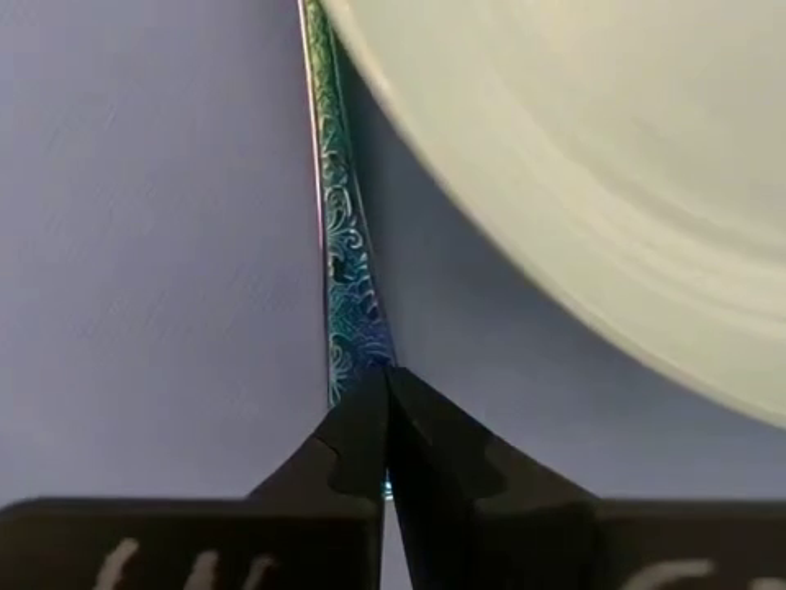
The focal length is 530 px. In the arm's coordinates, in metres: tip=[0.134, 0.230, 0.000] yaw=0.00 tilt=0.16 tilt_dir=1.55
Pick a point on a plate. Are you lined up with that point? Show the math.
Plate: pixel (624, 125)
Spot straight below the gripper: (381, 385)
Gap right in the picture ~ 0.041 m
Gap up in the picture ~ 0.050 m
Picture right, in the arm's axes = (cos(yaw), sin(yaw)) = (cos(0.00), sin(0.00)) = (1.000, 0.000)
Picture up, in the arm's axes = (-sin(yaw), cos(yaw)) = (0.000, 1.000)
Move = gap right * picture right + gap up * picture up = 0.041 * (1.000, 0.000) + 0.050 * (0.000, 1.000) = (0.041, 0.050) m
Goal = tip + move = (0.134, 0.230) + (0.041, 0.050) = (0.175, 0.280) m
Length of the move = sqrt(0.041**2 + 0.050**2) = 0.065 m
Lined up (within 0.02 m)? 0.065 >= 0.02, so no
